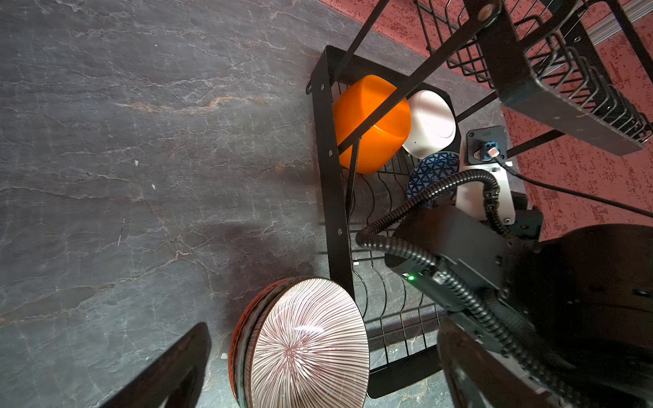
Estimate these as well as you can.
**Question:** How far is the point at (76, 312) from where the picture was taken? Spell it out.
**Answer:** eight inches

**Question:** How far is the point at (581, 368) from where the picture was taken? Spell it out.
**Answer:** five inches

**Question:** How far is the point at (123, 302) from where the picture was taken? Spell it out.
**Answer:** eight inches

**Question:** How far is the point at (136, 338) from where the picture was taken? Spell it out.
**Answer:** eight inches

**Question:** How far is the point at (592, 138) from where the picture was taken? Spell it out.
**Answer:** seven inches

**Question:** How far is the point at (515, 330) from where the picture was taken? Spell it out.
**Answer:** six inches

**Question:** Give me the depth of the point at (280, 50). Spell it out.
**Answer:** fifteen inches

